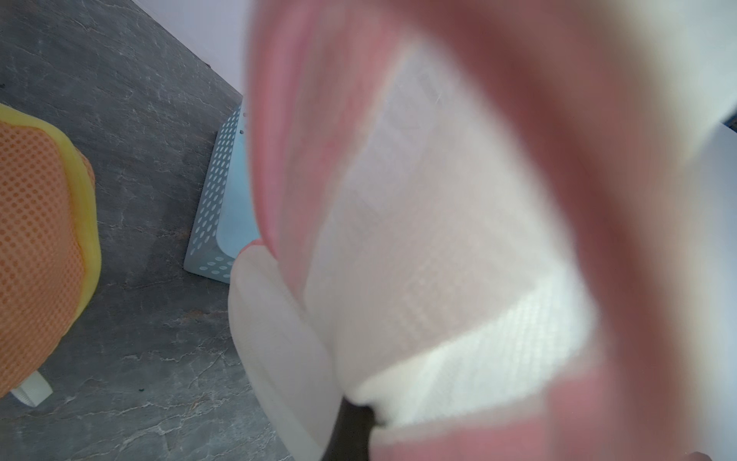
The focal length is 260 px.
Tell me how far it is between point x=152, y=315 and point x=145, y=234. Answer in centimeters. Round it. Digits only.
9
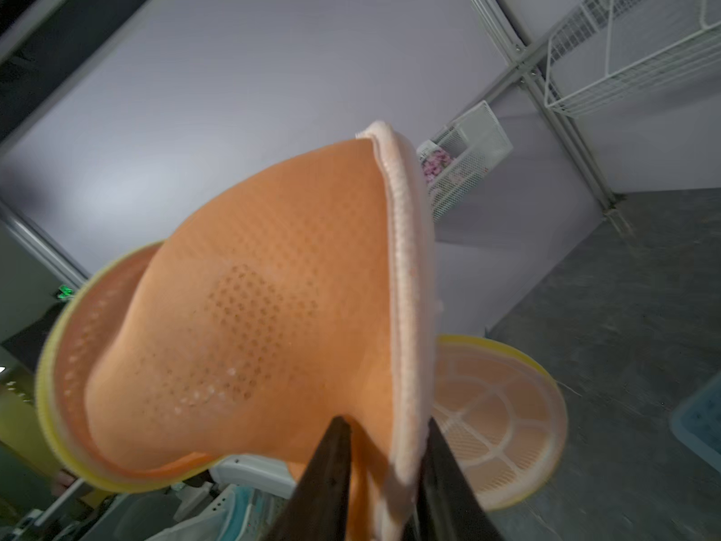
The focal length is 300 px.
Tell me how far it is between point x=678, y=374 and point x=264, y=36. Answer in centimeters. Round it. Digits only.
87
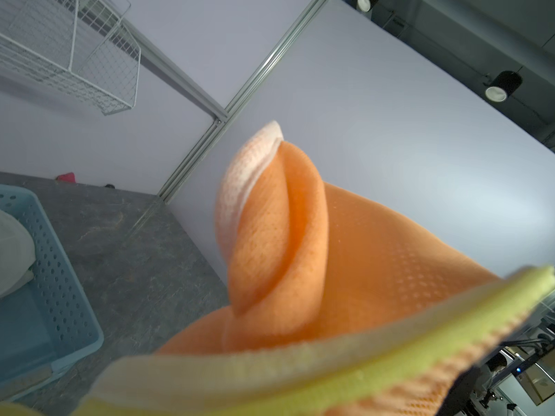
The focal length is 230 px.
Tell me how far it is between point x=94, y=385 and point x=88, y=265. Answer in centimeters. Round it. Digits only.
53
